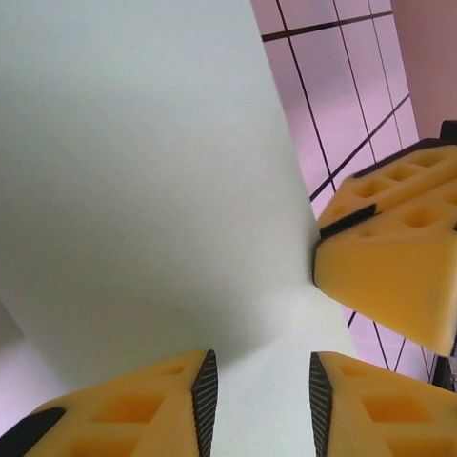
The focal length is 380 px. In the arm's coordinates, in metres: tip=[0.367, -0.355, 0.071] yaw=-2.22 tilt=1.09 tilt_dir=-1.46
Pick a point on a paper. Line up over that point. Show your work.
Paper: pixel (127, 171)
Going straight down, the gripper lands at: (235, 364)
Gap right in the picture ≈ -0.037 m
Gap up in the picture ≈ 0.042 m
Picture right, in the arm's axes = (cos(yaw), sin(yaw)) = (cos(-2.22), sin(-2.22)) = (-0.605, -0.797)
Picture up, in the arm's axes = (-sin(yaw), cos(yaw)) = (0.797, -0.605)
Move = gap right * picture right + gap up * picture up = -0.037 * (-0.605, -0.797) + 0.042 * (0.797, -0.605) = (0.056, 0.004) m
Goal = tip + move = (0.367, -0.355) + (0.056, 0.004) = (0.423, -0.351) m
Length of the move = sqrt(0.056^2 + 0.004^2) = 0.056 m
Lined up already (within 0.02 m)? 0.056 >= 0.02, so no
